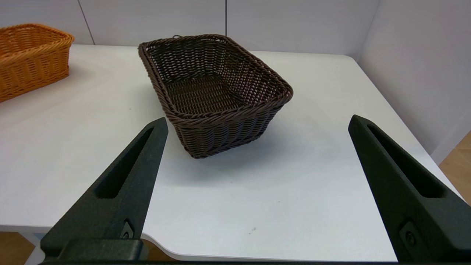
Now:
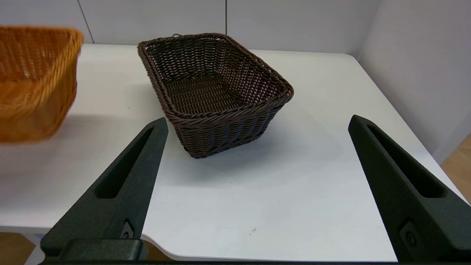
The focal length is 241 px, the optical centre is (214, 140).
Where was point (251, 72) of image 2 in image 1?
[251, 73]
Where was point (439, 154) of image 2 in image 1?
[437, 154]
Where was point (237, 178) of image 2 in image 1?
[237, 178]
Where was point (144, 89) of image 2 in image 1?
[144, 90]
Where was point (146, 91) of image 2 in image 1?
[147, 92]
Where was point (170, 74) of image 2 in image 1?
[171, 75]
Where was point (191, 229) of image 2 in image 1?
[191, 229]
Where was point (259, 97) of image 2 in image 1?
[258, 97]
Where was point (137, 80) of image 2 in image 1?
[138, 81]
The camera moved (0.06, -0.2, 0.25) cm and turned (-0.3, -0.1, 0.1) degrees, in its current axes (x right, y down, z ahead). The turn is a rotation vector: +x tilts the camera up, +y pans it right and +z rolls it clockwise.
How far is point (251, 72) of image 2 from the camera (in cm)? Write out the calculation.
In image 1: (251, 73)
Lens distortion: small
Corrected for the turn = (251, 73) rotated by (0.3, 0.1, -0.1) degrees = (251, 72)
Shift in x = 251 - 251 = 0 px, too small to triangulate
Depth ≈ 52.8 cm
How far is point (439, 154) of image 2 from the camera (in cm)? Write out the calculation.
In image 1: (437, 154)
Lens distortion: too large to triangulate
Depth ≈ 49.8 cm
